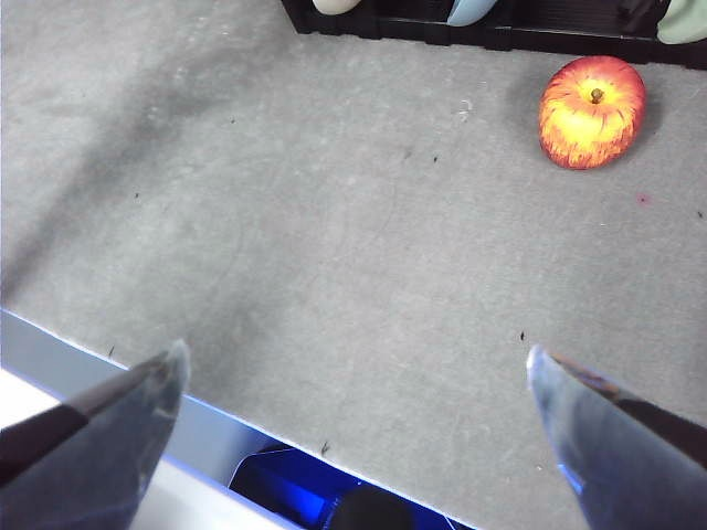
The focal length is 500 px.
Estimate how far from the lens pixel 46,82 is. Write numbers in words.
Sixty-two centimetres
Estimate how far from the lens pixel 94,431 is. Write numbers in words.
Nine centimetres
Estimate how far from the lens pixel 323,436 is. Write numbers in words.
Thirty-seven centimetres
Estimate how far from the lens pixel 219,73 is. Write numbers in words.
Fifty-three centimetres
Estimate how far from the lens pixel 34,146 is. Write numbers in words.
Fifty-eight centimetres
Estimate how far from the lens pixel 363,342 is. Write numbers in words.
Thirty-eight centimetres
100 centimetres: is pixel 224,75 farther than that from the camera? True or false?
False
